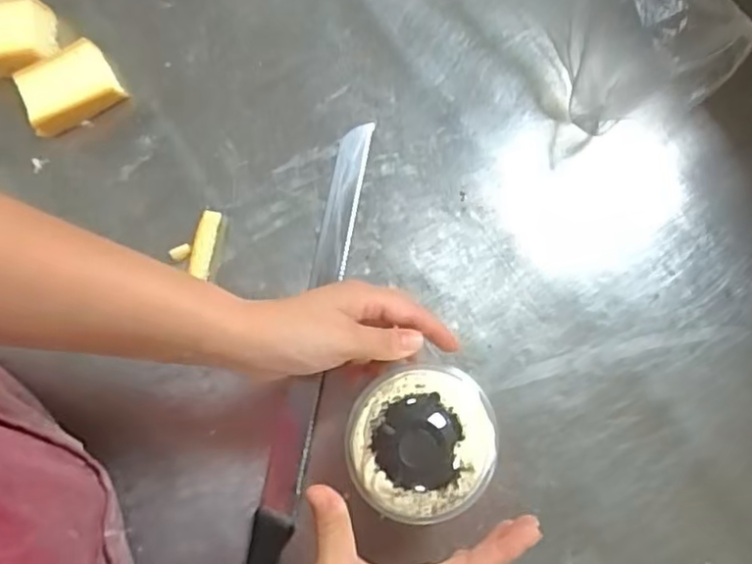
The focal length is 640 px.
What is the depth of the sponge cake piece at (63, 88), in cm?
53.0
